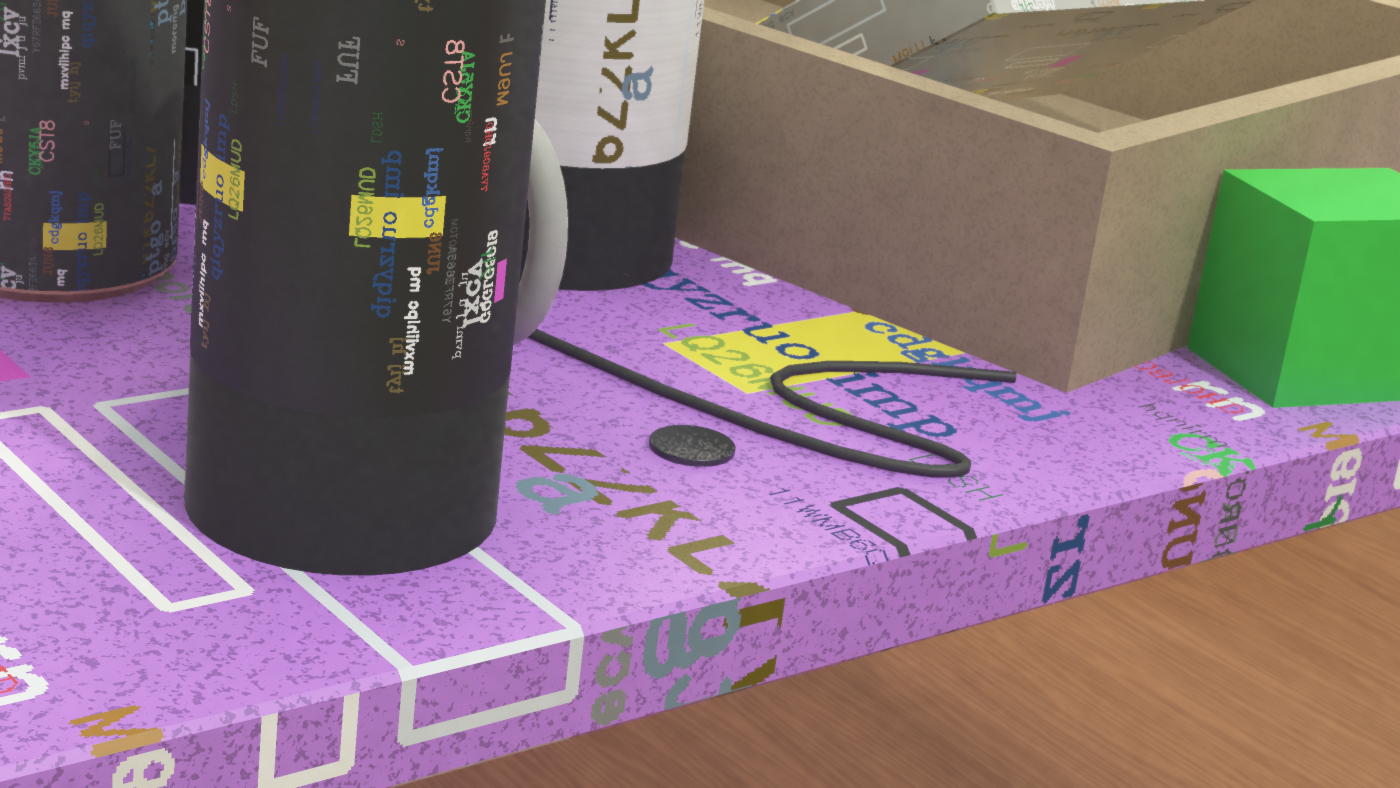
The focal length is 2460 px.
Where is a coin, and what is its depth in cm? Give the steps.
Location: (692, 445)
Opposite edges: (649, 440), (734, 450)
Apparent span = √((734 − 649)² + (450 − 440)²) = 86 px
Physical span ≈ 2.3 cm
Distance = focal length × physical span / apparent span = 2460 × 2.3 / 86 = 65.8 cm
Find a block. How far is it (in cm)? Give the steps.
Location: (1304, 285)
Opposite edges: (1293, 169), (1293, 406)
Apparent span = 406 − 169 = 237 px
Physical span ≈ 7.5 cm
Distance = focal length × physical span / apparent span = 2460 × 7.5 / 237 = 77.8 cm
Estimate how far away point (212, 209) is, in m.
0.55
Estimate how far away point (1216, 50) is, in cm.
99.5
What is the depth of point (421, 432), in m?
0.56
